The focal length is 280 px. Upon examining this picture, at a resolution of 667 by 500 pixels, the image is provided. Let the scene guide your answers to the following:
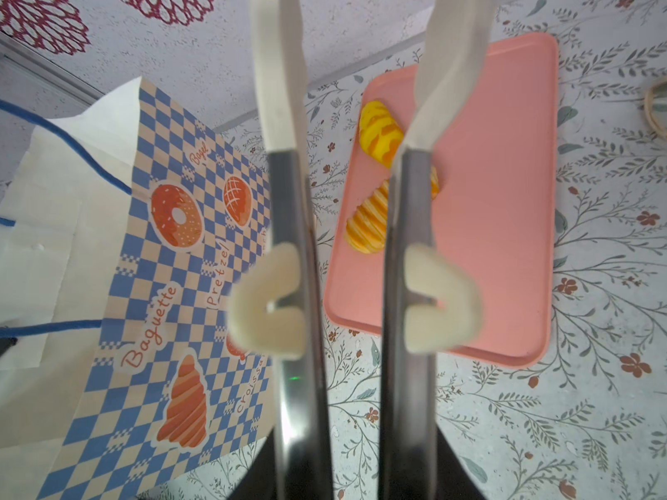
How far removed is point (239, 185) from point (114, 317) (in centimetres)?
16.4

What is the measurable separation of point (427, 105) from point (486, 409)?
0.310 meters

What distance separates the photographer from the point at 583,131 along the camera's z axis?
0.281m

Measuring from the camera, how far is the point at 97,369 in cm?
16.5

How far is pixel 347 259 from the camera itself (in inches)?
15.75

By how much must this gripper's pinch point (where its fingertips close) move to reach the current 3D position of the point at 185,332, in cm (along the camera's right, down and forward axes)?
(-11.4, 0.8, 12.1)

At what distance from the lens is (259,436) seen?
30.4 centimetres

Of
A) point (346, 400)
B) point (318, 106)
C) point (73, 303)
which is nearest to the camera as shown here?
point (73, 303)

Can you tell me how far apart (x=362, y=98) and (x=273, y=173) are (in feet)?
1.505

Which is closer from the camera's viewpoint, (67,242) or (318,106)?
(67,242)

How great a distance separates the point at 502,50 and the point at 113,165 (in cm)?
48.2

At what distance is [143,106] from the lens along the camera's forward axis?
22.0 centimetres

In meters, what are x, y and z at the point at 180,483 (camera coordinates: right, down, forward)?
(-0.244, 0.353, 0.482)

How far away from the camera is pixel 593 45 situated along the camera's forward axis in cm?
29.5

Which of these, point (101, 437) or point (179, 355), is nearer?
point (101, 437)

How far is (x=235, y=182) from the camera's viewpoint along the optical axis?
0.297 meters

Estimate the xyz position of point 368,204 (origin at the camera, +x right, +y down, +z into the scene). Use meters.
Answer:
(0.047, -0.056, 0.359)

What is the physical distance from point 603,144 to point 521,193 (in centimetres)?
8.9

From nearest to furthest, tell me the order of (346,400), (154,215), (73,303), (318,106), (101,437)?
1. (101,437)
2. (154,215)
3. (73,303)
4. (346,400)
5. (318,106)

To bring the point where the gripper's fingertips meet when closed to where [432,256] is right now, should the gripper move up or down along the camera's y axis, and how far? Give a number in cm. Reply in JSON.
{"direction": "up", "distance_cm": 4.7}

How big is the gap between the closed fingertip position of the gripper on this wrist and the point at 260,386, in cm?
23.2

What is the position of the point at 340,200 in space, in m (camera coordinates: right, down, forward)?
(0.014, -0.074, 0.444)

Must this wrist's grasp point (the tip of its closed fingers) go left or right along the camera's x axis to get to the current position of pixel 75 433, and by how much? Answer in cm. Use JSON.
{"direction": "left", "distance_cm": 14.0}

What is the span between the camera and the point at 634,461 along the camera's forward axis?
0.209 m

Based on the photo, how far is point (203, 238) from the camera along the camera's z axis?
9.47 inches

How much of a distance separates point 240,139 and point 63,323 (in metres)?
0.476

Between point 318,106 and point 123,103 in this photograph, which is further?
point 318,106
